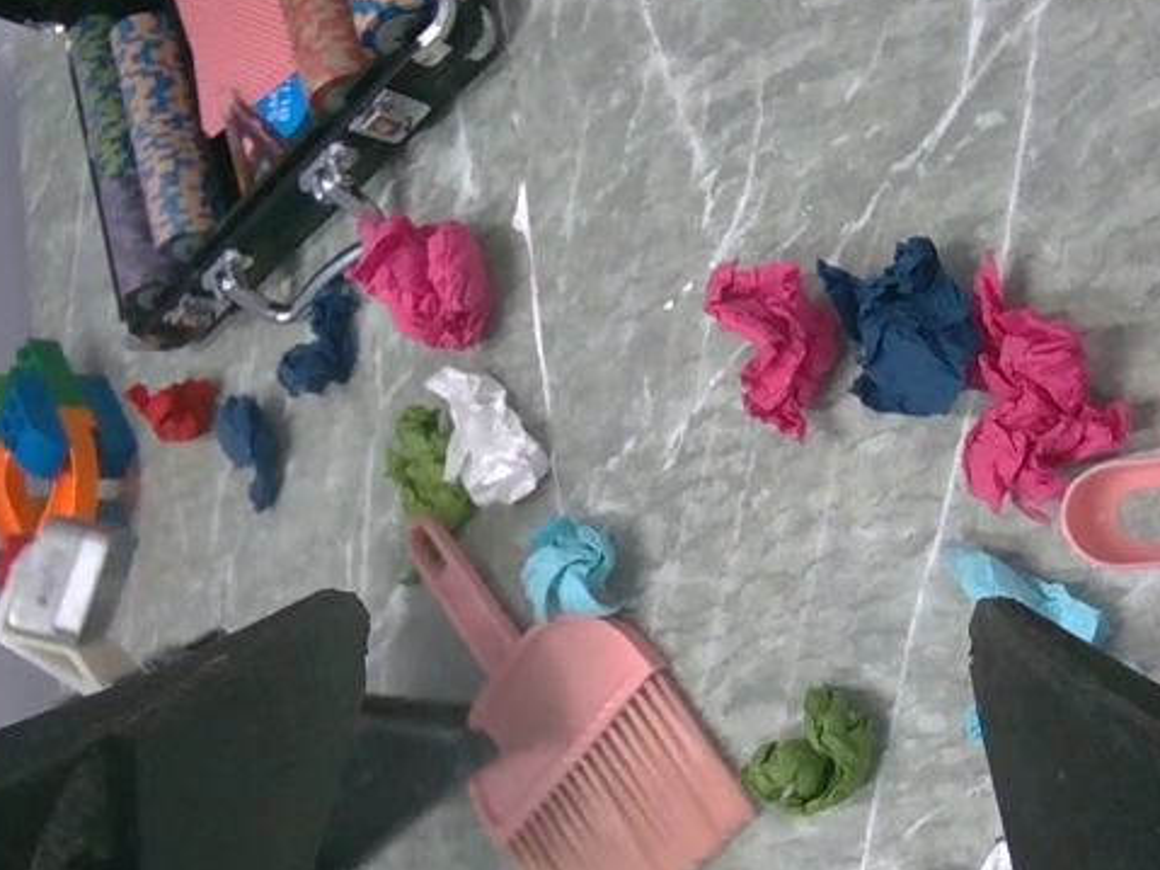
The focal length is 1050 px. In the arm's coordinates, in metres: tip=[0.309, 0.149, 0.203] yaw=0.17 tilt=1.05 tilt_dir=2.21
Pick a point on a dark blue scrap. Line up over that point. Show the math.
Dark blue scrap: pixel (906, 311)
Going straight down, the gripper lands at: (1104, 554)
Gap right in the picture ≈ -0.050 m
Gap up in the picture ≈ 0.073 m
Picture right, in the arm's axes = (cos(yaw), sin(yaw)) = (cos(0.17), sin(0.17)) = (0.986, 0.169)
Picture up, in the arm's axes = (-sin(yaw), cos(yaw)) = (-0.169, 0.986)
Move = gap right × picture right + gap up × picture up = -0.050 × (0.986, 0.169) + 0.073 × (-0.169, 0.986) = (-0.062, 0.064) m
New position = tip + move = (0.309, 0.149) + (-0.062, 0.064) = (0.247, 0.213) m
Distance to move = √((-0.062)² + 0.064²) = 0.089 m
Already lined up (within 0.02 m)? 0.089 ≥ 0.02, so no
